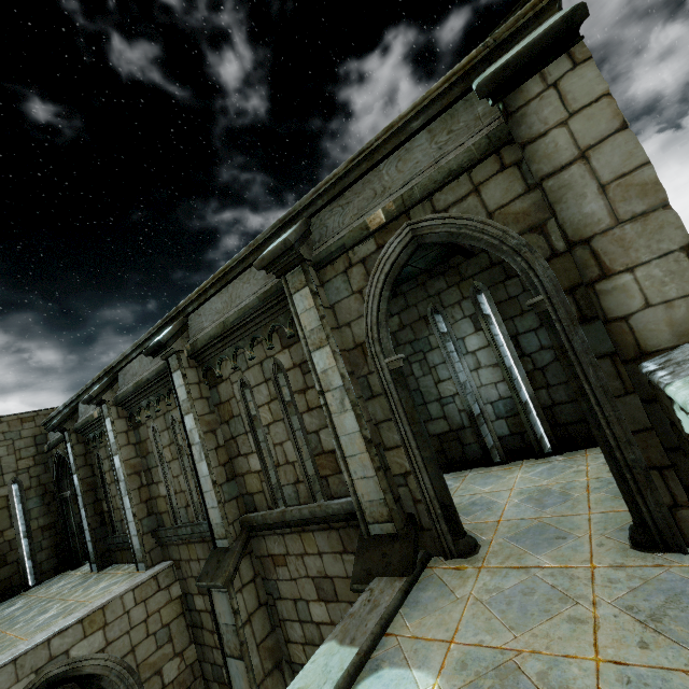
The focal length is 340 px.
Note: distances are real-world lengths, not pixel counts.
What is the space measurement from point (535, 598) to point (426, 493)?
1448mm

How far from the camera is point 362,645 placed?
312cm

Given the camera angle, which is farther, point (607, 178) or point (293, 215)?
point (293, 215)

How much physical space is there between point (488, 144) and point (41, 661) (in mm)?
10756

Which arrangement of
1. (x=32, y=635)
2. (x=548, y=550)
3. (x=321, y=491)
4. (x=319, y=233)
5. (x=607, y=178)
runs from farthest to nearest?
(x=32, y=635)
(x=321, y=491)
(x=319, y=233)
(x=548, y=550)
(x=607, y=178)

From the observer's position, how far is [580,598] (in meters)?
2.89

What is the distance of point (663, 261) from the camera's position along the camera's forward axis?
8.91 ft

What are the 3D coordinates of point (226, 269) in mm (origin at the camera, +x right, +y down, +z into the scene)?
(-2148, -1363, 6277)

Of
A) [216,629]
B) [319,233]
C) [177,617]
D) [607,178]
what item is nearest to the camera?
[607,178]

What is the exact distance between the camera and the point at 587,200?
9.73 feet

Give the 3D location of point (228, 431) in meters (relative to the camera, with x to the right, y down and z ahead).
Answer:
(-2.32, 1.73, 6.89)

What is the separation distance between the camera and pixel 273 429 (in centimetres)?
617

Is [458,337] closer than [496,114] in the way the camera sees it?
No

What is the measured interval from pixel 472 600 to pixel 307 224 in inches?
196

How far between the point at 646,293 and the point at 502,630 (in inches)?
118

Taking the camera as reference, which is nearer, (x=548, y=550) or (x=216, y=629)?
(x=548, y=550)

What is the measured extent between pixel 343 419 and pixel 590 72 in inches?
171

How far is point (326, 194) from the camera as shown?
5008 millimetres

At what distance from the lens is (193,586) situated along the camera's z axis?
311 inches

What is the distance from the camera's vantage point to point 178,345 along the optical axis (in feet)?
22.9

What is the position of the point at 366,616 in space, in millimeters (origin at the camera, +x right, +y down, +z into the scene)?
(224, 2765, 3504)

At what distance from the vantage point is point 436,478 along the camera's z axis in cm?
430

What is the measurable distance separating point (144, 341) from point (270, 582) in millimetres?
5891
